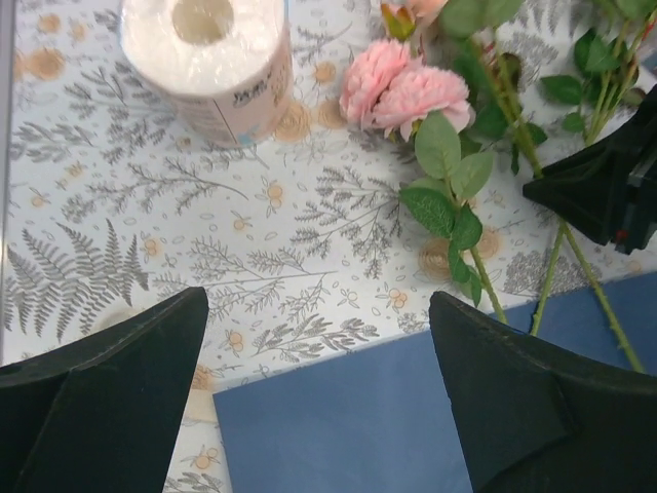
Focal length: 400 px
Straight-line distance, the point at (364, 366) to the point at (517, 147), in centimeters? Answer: Straight line: 23.9 centimeters.
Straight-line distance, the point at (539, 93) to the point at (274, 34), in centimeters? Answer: Straight line: 25.9 centimeters.
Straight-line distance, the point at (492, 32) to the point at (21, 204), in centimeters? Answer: Straight line: 45.1 centimeters.
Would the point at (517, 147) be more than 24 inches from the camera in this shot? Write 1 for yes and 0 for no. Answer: 0
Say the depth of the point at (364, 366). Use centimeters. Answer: The point at (364, 366) sits about 34.4 centimeters away.
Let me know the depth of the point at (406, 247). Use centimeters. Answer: Depth: 35.5 centimeters.
